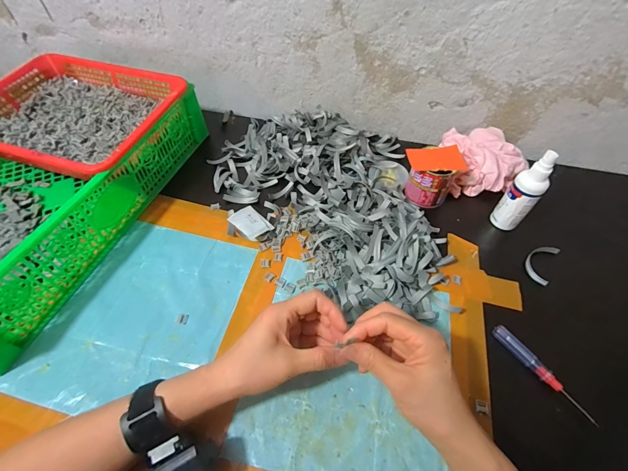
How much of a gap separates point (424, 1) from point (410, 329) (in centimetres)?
44.6

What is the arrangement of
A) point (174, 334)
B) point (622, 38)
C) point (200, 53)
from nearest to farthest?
point (174, 334)
point (622, 38)
point (200, 53)

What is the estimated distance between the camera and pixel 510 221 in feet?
1.530

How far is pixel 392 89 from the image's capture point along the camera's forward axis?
0.550 metres

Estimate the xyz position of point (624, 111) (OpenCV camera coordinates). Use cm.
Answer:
(47.5, -19.0, 48.9)

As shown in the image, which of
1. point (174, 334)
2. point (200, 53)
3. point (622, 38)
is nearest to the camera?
point (174, 334)

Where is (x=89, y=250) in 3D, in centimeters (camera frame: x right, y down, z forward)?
(-30.4, 2.1, 43.1)

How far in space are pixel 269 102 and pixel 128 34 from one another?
0.281 m

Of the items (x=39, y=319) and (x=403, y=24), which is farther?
(x=403, y=24)

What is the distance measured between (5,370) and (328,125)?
1.769 feet

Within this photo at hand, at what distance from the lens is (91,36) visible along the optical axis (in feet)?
2.015

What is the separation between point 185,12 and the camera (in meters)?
0.536

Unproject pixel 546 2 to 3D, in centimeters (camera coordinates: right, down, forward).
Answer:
(30.1, -30.2, 41.4)

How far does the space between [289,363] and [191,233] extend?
10.77 inches

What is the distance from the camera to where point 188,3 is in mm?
523

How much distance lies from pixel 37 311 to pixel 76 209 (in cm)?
12.9

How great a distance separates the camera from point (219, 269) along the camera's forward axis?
43.7 cm

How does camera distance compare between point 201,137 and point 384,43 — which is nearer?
point 384,43

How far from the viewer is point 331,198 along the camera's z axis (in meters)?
0.511

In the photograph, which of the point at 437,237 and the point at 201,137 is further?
the point at 201,137

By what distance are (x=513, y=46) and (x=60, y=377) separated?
0.717m

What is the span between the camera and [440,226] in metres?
0.484

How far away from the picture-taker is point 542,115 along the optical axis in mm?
524
